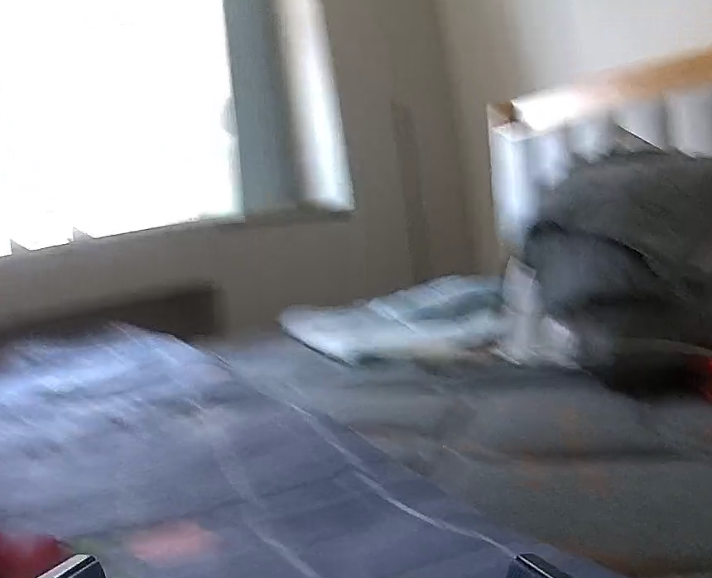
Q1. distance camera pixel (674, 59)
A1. 1.3 m.

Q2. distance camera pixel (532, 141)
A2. 1.7 m.

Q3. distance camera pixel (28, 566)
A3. 0.2 m.

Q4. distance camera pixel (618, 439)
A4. 0.4 m.

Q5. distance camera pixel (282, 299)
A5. 2.1 m.

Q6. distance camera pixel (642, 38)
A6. 1.5 m.

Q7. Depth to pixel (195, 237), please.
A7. 1.9 m.

